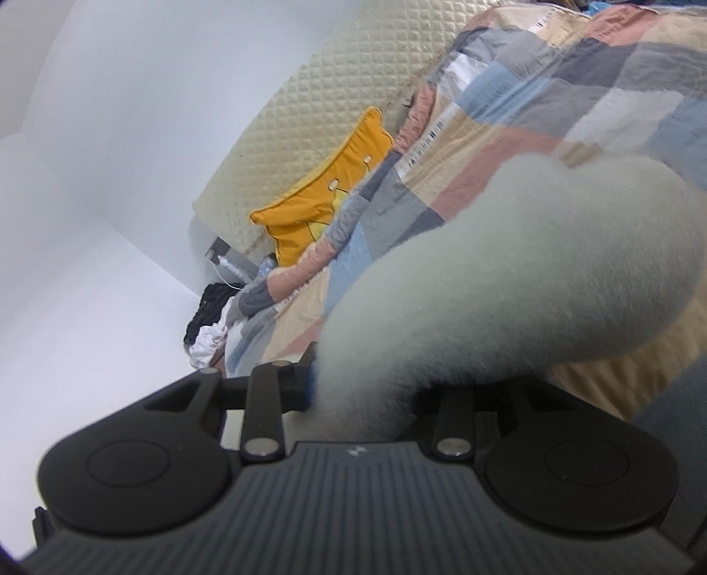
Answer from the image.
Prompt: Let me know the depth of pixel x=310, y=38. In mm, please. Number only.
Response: 1097

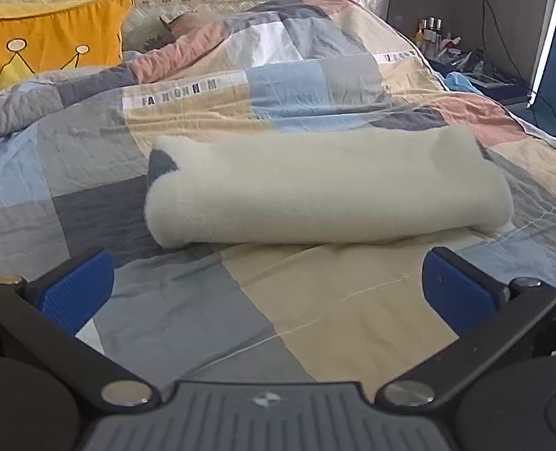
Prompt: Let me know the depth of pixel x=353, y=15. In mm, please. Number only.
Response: 1156

